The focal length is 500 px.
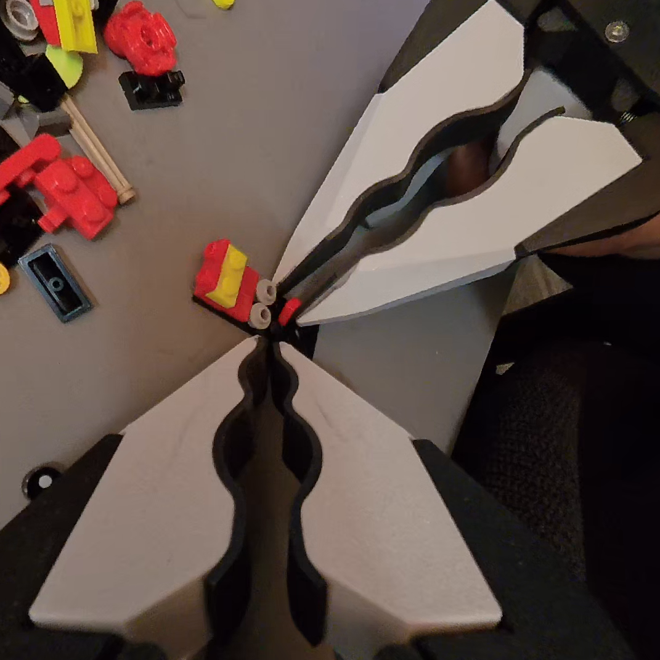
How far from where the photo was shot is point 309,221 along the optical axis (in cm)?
15.6

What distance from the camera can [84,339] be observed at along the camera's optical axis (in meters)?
0.112

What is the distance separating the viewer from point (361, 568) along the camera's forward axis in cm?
6.8

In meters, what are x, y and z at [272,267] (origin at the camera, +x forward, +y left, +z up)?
(0.164, 0.020, 0.019)

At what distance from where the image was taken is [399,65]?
0.159m

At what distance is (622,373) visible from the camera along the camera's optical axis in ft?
0.867

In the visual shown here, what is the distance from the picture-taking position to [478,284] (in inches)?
11.19

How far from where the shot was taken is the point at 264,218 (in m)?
0.165

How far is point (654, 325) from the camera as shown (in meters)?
0.281

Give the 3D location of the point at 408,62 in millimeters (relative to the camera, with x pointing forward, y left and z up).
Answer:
(160, -21, 76)

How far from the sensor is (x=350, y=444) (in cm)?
9.4
